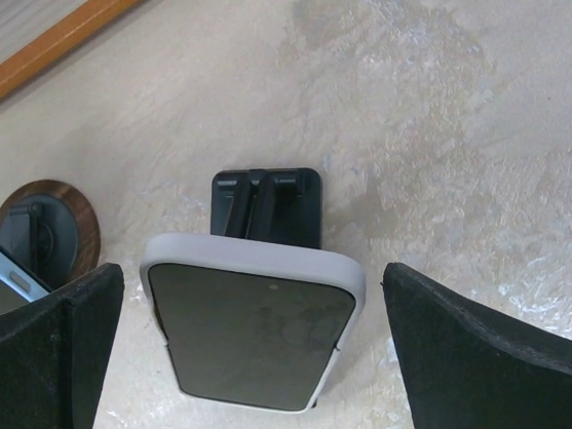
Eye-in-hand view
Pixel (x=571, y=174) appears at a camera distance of twenty-five centimetres.
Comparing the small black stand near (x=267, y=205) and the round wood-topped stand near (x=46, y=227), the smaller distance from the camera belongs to the small black stand.
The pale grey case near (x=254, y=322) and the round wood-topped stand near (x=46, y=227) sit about twenty-one centimetres from each other.
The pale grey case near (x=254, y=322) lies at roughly sixteen centimetres from the camera.
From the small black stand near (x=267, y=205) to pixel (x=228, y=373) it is nine centimetres.
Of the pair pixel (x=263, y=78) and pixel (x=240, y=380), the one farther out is pixel (x=263, y=78).
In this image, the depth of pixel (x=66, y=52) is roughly thirty-three centimetres.
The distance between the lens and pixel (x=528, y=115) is twenty-six centimetres.
